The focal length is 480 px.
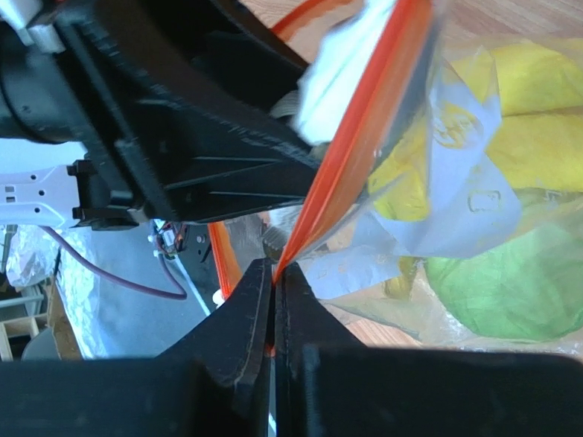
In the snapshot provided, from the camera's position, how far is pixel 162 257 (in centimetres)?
68.5

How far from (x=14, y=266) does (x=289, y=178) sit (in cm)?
99.7

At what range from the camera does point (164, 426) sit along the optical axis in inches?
1.31

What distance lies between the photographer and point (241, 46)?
188mm

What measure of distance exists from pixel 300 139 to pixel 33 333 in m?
4.391

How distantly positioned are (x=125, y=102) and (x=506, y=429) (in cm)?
15.4

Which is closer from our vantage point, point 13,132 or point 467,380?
point 467,380

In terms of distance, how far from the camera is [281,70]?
0.193m

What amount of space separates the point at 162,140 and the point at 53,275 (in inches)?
42.89

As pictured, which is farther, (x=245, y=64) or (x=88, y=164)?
(x=88, y=164)

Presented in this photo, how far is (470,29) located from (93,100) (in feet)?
0.888

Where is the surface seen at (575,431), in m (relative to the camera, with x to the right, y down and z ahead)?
(0.018, 0.014, 0.031)

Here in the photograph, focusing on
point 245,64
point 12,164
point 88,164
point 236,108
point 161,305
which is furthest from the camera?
point 161,305

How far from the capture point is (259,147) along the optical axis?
0.182 m

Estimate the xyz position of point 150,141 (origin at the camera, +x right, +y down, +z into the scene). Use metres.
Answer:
(-0.052, -0.028, 0.174)

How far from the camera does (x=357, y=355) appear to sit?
3.5 cm

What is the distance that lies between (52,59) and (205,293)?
48.6cm

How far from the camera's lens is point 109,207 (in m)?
0.517

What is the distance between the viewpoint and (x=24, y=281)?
101.6 cm

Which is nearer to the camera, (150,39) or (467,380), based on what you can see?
(467,380)

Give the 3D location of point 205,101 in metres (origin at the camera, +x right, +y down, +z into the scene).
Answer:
(-0.029, -0.040, 0.161)

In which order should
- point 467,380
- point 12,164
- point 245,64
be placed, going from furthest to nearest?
1. point 12,164
2. point 245,64
3. point 467,380

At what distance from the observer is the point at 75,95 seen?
15.7 centimetres
